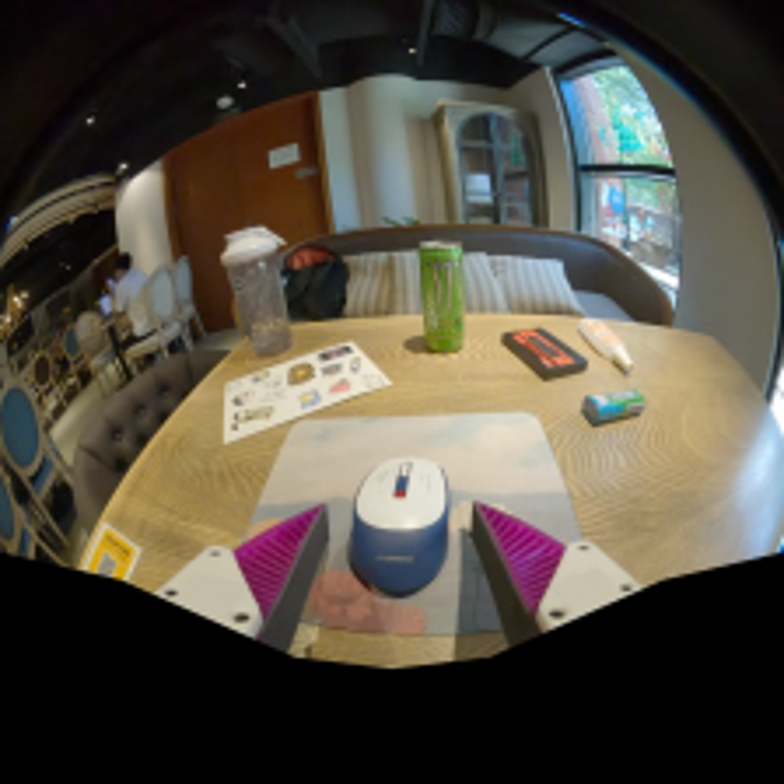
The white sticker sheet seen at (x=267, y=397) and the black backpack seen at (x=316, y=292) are 0.961m apart.
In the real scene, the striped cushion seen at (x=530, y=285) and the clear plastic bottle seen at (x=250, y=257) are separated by 1.059m, point to point.
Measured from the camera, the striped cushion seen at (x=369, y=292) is 1.239m away.
